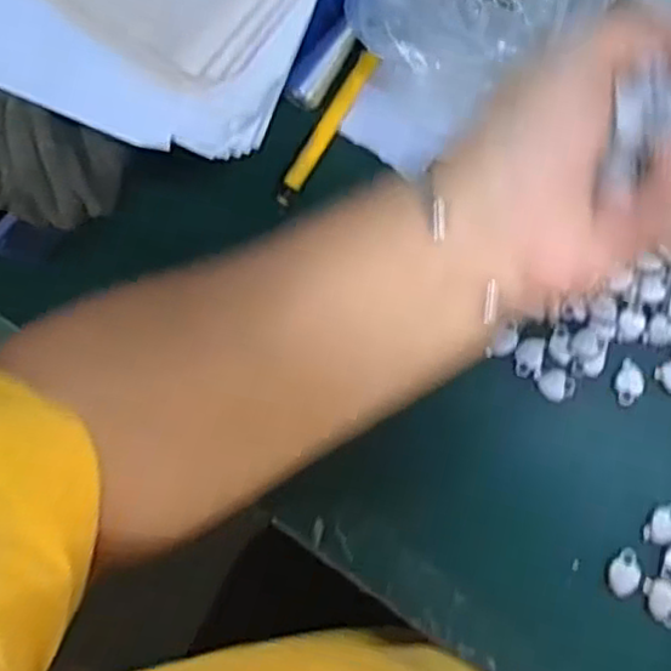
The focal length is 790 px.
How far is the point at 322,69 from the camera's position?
0.389 metres

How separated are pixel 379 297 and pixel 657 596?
0.634ft

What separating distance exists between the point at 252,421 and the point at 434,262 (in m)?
0.084

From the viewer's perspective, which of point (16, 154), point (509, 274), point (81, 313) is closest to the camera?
point (509, 274)

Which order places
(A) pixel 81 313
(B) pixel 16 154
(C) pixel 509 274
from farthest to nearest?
1. (B) pixel 16 154
2. (A) pixel 81 313
3. (C) pixel 509 274

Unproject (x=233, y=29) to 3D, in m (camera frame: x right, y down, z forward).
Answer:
(-0.041, -0.122, 0.307)

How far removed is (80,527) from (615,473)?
21.1 cm

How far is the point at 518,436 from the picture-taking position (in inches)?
14.34

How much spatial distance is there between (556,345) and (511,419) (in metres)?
0.039

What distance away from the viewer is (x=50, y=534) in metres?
0.254

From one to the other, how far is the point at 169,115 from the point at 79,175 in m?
0.054

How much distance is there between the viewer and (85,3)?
1.100 ft

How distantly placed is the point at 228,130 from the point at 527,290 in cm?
14.2

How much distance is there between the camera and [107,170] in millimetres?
350

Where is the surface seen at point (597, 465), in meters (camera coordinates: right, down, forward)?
(0.116, 0.055, 0.354)

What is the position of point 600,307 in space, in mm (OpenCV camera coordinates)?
(122, -13, 357)

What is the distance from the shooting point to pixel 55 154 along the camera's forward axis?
0.349 metres

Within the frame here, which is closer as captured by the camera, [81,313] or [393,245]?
[393,245]

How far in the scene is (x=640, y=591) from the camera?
0.344 m

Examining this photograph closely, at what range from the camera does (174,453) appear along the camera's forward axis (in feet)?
0.926

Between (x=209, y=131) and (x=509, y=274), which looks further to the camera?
(x=209, y=131)

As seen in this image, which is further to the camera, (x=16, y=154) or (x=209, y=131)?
(x=16, y=154)

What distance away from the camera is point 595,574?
350 millimetres
